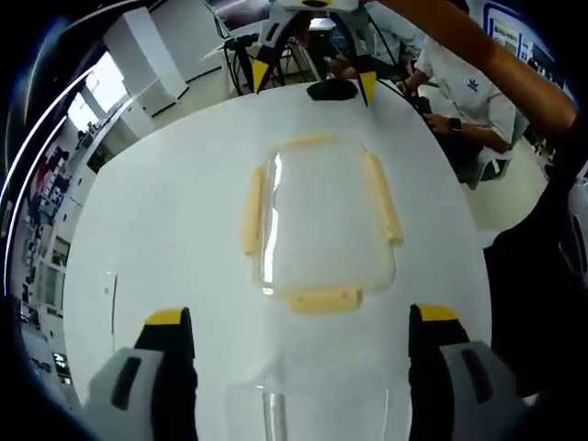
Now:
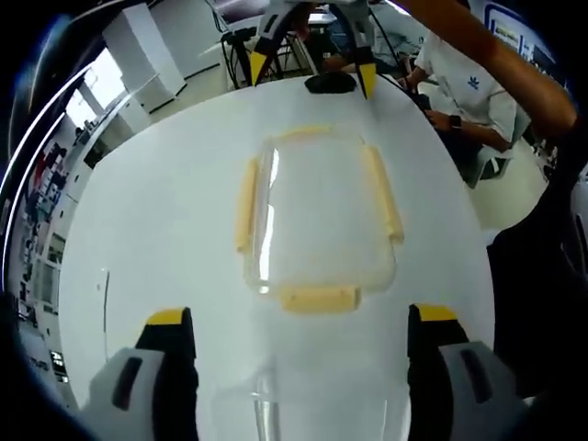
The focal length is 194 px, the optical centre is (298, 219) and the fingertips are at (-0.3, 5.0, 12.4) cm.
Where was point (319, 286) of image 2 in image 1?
[323, 288]
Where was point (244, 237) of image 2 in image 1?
[252, 242]
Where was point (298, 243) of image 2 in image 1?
[302, 247]
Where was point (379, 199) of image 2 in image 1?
[380, 206]
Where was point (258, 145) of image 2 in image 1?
[263, 153]
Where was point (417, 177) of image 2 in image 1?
[416, 183]
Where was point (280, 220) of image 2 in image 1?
[284, 225]
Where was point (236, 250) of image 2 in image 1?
[244, 254]
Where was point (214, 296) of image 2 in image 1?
[221, 298]
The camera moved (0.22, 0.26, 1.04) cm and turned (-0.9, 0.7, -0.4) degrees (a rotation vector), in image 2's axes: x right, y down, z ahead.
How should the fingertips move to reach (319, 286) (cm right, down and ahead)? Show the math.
Match in image 1: (323, 288)
Lens distortion: small
Without the rotation = (323, 288) rotated by (0.9, -0.7, 0.4) degrees = (320, 285)
Parallax in x = 320 − 319 = 1 px, too small to triangulate
Depth by eye ≈ 16.1 cm
Right of the camera ≈ 1.8 cm
Down from the camera ≈ 5.8 cm
From the fingertips = (right, down, depth) − fingertips = (1.8, 5.8, 16.1) − (-0.3, 5.0, 12.4) = (2.1, 0.8, 3.7) cm
Between the fingers? no
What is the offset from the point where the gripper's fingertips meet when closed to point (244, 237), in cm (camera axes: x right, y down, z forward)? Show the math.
Match in image 1: (252, 242)
Lens distortion: small
Without the rotation = (252, 242) rotated by (0.9, -0.7, 0.4) degrees = (249, 239)
Parallax in x = 249 − 244 = 5 px, too small to triangulate
Depth by eye ≈ 18.6 cm
Right of the camera = (x − centre x) × depth ÷ focal length = (244 − 298) × 18.6 ÷ 194 = -5.2 cm
Down from the camera = (y − centre y) × depth ÷ focal length = (237 − 219) × 18.6 ÷ 194 = 1.7 cm
From the fingertips = (right, down, depth) − fingertips = (-5.2, 1.7, 18.6) − (-0.3, 5.0, 12.4) = (-4.9, -3.3, 6.2) cm
Between the fingers? no
